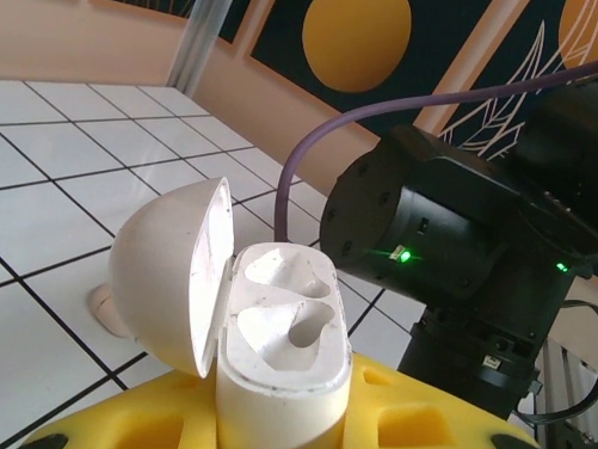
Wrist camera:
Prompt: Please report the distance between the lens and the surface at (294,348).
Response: 0.076 m

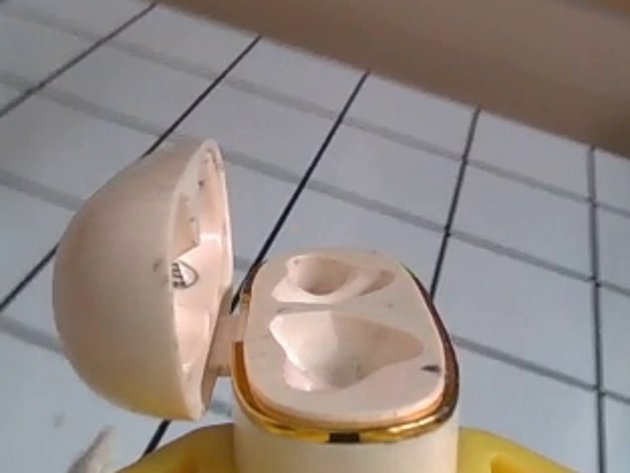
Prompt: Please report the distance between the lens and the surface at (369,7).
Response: 0.723 m

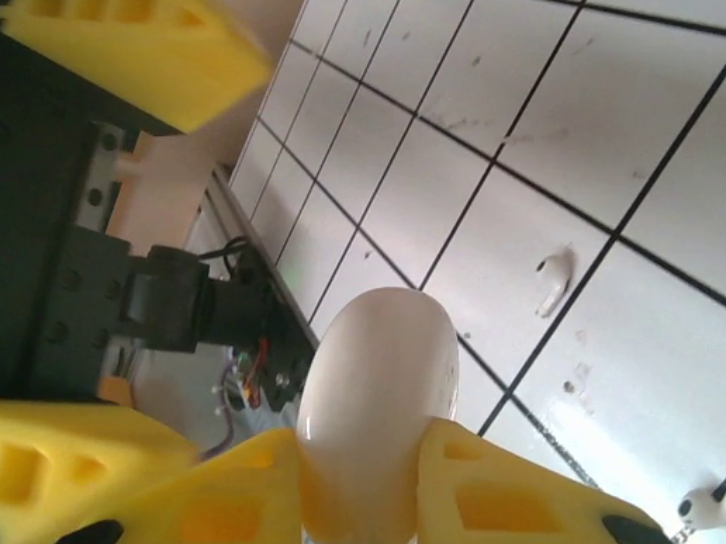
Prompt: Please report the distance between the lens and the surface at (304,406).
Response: 0.088 m

